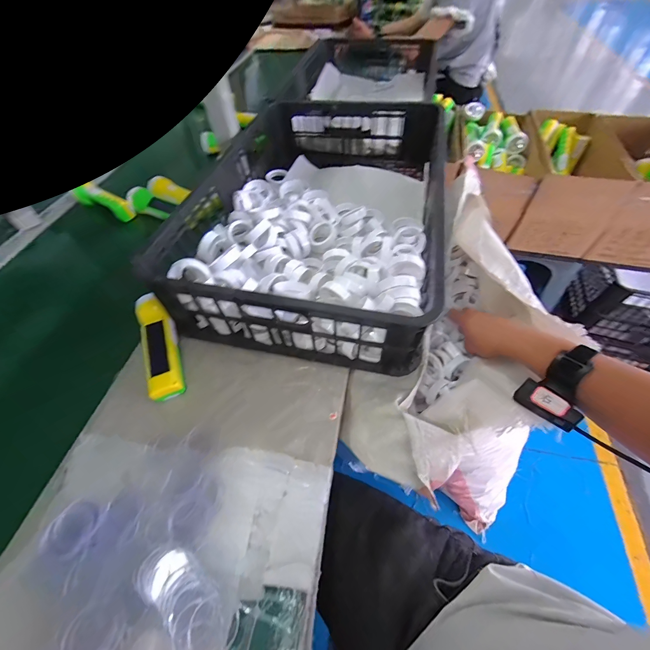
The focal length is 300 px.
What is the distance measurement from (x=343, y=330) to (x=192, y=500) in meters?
0.265

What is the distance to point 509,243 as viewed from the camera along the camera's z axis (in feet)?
2.974

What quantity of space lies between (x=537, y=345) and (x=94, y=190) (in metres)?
0.895

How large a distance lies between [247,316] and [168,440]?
7.39 inches

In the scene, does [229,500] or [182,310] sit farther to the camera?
[182,310]

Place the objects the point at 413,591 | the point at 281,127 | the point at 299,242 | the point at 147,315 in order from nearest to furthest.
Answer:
1. the point at 413,591
2. the point at 147,315
3. the point at 299,242
4. the point at 281,127

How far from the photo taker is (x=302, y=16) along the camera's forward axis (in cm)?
146.5

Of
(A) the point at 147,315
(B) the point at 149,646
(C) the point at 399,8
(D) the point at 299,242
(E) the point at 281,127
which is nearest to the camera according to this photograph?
(B) the point at 149,646

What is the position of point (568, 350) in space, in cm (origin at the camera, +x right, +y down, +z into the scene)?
(31.0, 3.2, 38.2)

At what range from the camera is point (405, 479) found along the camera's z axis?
1.296ft

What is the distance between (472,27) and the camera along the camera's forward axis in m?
1.152

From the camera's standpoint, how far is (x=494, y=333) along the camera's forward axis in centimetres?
44.2

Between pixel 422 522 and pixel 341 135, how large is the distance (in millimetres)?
792

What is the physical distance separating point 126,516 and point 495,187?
1.008 metres

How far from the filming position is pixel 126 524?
32.6 centimetres

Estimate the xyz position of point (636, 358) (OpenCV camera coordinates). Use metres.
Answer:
(1.183, 0.126, 1.141)

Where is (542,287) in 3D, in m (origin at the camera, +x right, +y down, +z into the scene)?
(1.044, -0.178, 1.440)

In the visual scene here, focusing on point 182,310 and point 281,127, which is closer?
point 182,310

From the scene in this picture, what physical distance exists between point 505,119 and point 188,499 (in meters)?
1.219

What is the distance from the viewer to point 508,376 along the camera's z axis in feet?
1.434

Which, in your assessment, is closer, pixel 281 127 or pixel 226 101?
pixel 226 101

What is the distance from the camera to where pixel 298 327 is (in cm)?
38.9

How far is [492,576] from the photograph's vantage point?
13.79 inches
